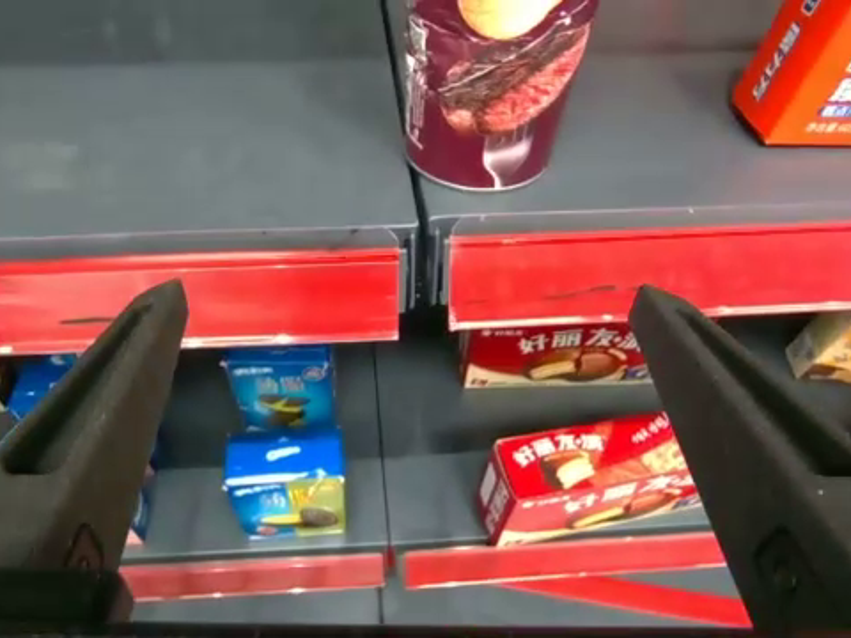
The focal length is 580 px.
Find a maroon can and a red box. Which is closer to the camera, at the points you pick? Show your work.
Maroon can: pixel (493, 50), depth ~ 19.4 cm
Red box: pixel (584, 477), depth ~ 46.1 cm
Depths: 19.4 < 46.1
Answer: maroon can
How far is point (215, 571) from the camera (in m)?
0.523
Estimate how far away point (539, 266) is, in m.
0.231
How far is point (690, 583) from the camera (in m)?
0.581
